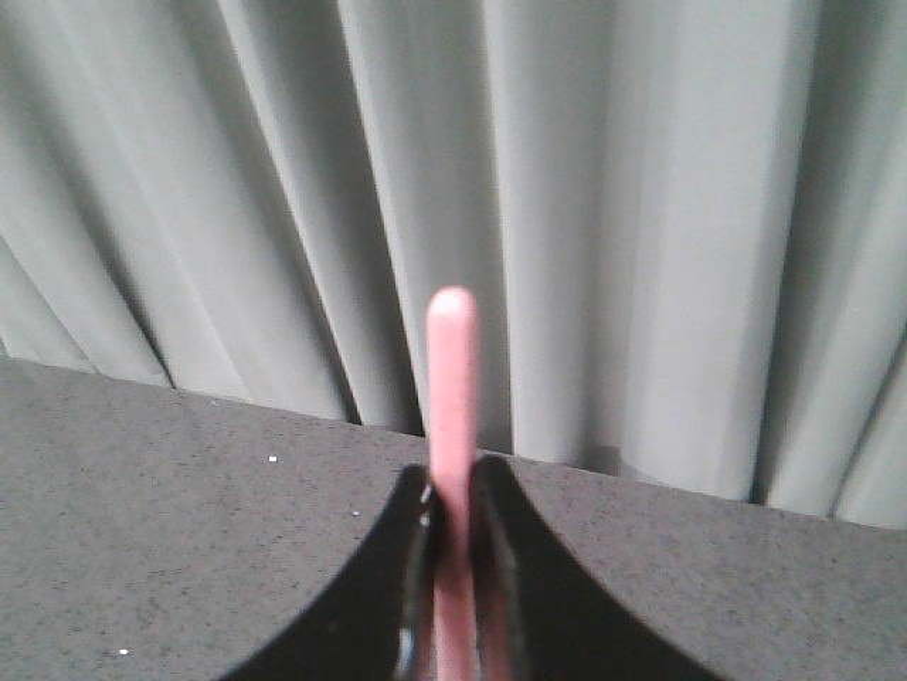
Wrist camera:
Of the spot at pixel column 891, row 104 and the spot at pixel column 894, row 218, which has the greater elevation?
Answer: The spot at pixel column 891, row 104 is higher.
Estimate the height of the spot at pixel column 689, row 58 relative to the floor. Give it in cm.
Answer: It's 31.9 centimeters up.
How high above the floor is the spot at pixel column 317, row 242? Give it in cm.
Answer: Its height is 18.9 centimeters.
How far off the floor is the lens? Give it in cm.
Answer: It's 43.8 centimeters up.
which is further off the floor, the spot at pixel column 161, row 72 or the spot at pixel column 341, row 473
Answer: The spot at pixel column 161, row 72 is higher.
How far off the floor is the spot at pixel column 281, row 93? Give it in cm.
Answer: It's 30.2 centimeters up.
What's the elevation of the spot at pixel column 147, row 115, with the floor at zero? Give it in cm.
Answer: It's 28.9 centimeters up.
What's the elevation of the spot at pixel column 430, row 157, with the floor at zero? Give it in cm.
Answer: It's 25.3 centimeters up.
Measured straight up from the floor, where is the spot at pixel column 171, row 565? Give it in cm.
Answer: It's 0.0 centimeters up.
